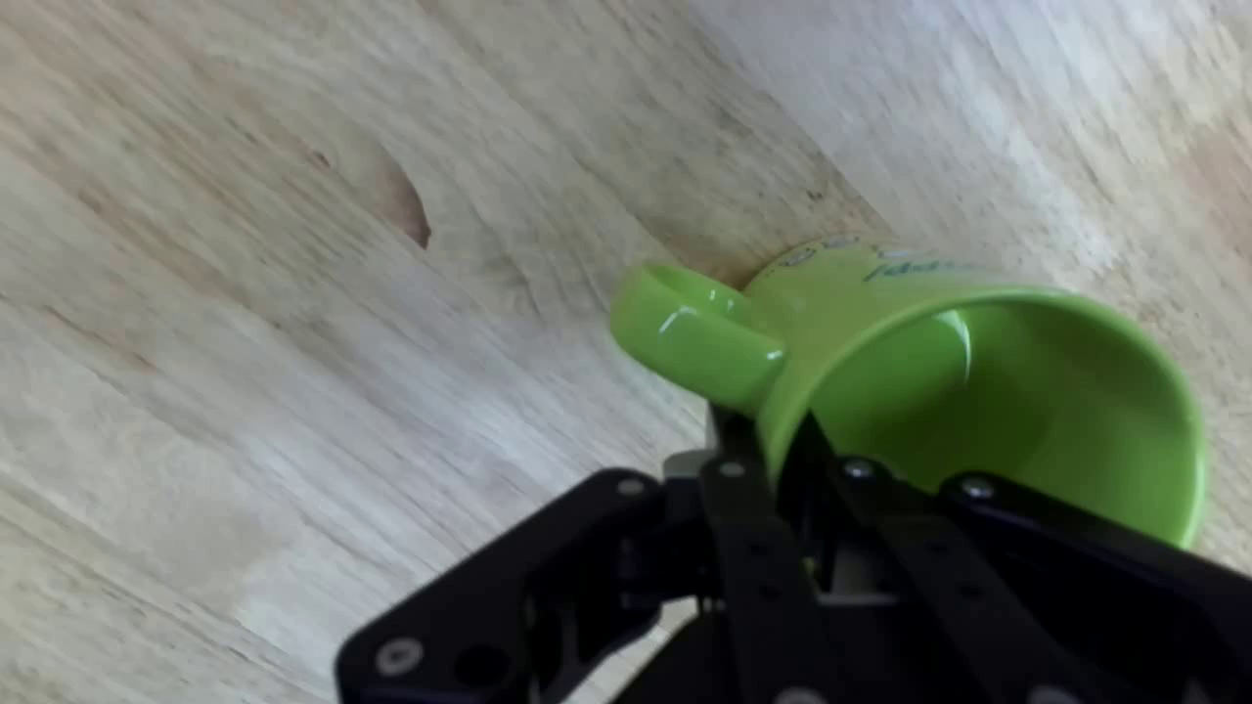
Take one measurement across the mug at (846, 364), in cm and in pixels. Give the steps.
Actual span ≈ 12.1 cm
Edges: (611, 325), (1202, 424)
Span in pixels = √((1202 − 611)² + (424 − 325)²) = 599 px
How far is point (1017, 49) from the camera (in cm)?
20.3
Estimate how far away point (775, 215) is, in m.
0.217
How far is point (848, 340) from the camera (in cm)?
13.8
